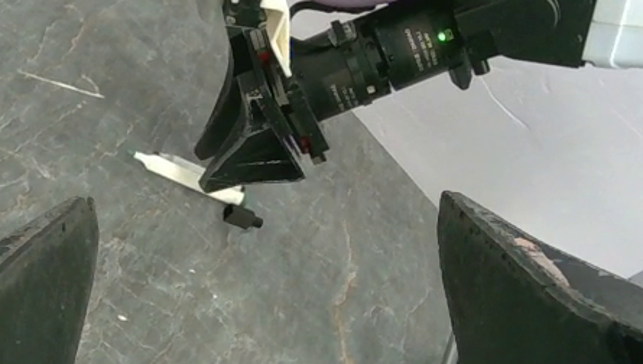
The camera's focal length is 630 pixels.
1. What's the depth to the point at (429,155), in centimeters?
About 80.8 centimeters from the camera.
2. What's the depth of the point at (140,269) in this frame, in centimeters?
The camera is 41.7 centimeters from the point at (140,269).
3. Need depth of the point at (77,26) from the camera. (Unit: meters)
Somewhere near 0.507 meters.
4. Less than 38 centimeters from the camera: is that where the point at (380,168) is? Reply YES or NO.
NO.
